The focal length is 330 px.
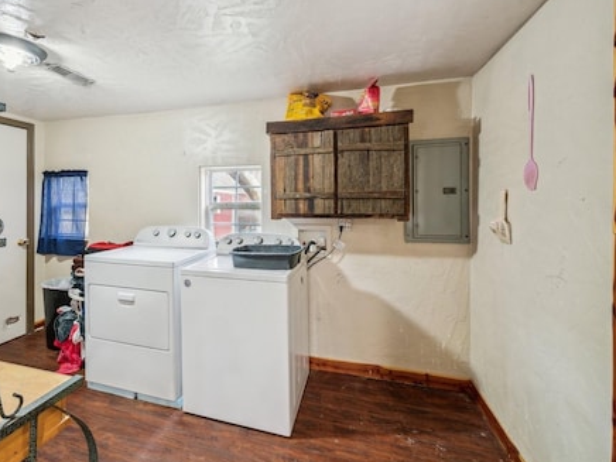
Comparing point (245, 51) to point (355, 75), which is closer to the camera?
point (245, 51)

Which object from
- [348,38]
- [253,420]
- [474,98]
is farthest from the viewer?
[474,98]

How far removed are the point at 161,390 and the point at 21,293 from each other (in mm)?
2066

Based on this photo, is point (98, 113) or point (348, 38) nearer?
point (348, 38)

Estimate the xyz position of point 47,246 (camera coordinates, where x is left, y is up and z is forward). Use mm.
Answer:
(2706, -164, 3028)

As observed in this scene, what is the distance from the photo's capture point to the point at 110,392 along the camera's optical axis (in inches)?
90.6

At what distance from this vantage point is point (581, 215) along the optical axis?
1450mm

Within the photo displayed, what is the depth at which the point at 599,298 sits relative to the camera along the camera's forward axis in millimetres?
1380

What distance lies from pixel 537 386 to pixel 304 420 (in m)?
1.25

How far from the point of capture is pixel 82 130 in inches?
117

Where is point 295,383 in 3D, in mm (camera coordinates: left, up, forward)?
(110, -970, 2231)

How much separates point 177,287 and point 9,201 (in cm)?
216

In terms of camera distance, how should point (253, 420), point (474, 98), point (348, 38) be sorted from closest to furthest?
point (348, 38)
point (253, 420)
point (474, 98)

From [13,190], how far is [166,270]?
2111 millimetres

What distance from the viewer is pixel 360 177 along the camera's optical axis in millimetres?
2390

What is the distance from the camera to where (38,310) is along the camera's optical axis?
312 cm

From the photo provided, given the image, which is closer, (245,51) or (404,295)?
(245,51)

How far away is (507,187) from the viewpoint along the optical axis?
2.03m

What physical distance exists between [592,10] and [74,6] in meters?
2.00

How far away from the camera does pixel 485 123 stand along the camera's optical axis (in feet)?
7.62

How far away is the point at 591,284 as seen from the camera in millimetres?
1419

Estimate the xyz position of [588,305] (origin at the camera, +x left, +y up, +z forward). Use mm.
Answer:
(-989, -260, 1436)

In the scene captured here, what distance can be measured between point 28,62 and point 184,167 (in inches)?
55.7
